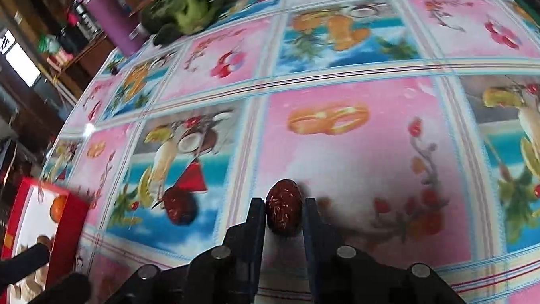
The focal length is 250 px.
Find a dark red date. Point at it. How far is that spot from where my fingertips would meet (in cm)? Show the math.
Where the fingertips would meet: at (285, 209), depth ≈ 12.9 cm
Dark red date: at (284, 207), depth ≈ 11.6 cm
Forward = object depth - fingertip depth = 11.6 - 12.9 = -1.3 cm
Right of the fingertips ≈ 0.0 cm
Down from the fingertips ≈ -0.5 cm
Distance = √(forward² + right² + down²) = √((-1.3)² + 0.0² + (-0.5)²) = 1.4 cm
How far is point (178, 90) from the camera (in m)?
0.249
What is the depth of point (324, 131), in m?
0.156
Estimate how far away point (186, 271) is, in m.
0.072
